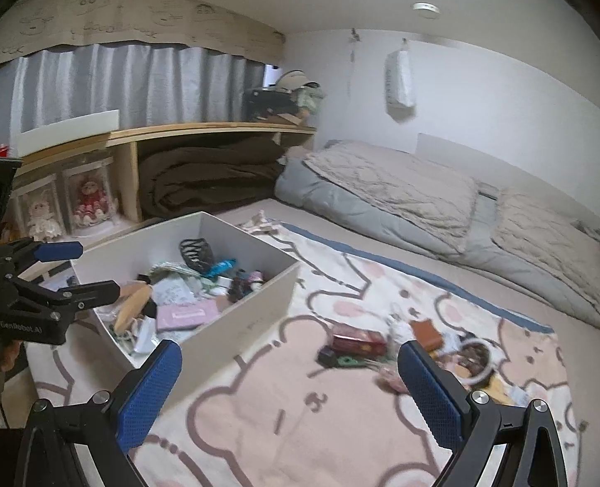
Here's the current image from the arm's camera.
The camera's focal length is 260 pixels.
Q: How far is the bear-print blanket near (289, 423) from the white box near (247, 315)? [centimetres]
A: Around 15.4 centimetres.
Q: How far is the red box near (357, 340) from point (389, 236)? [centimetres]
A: Around 56.8 centimetres.
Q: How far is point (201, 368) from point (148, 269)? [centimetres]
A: Around 27.0 centimetres.
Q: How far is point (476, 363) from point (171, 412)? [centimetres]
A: Around 45.2 centimetres.
